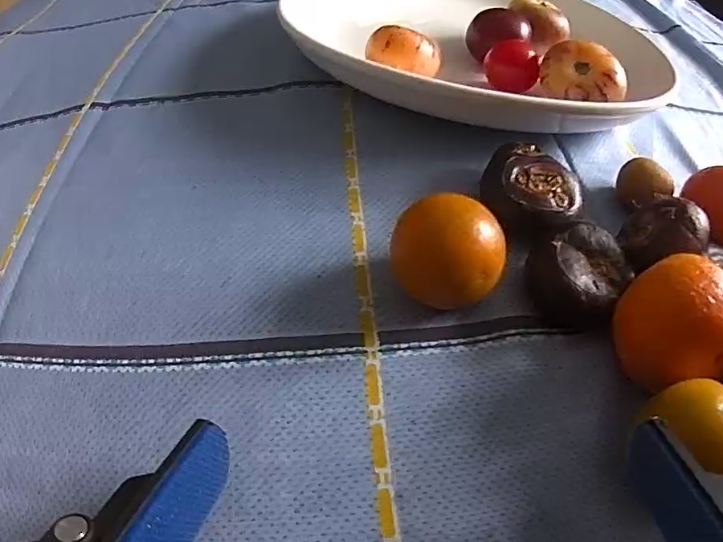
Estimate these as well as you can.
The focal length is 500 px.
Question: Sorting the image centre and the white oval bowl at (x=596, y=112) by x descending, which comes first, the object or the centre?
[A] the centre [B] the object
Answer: [B]

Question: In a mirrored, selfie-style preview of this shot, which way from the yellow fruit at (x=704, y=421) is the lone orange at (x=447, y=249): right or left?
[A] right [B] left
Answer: [A]

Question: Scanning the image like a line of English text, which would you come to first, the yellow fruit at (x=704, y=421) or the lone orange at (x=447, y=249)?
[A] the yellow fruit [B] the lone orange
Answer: [B]

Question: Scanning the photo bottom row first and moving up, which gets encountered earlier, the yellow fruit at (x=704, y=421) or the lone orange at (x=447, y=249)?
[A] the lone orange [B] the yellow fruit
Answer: [B]

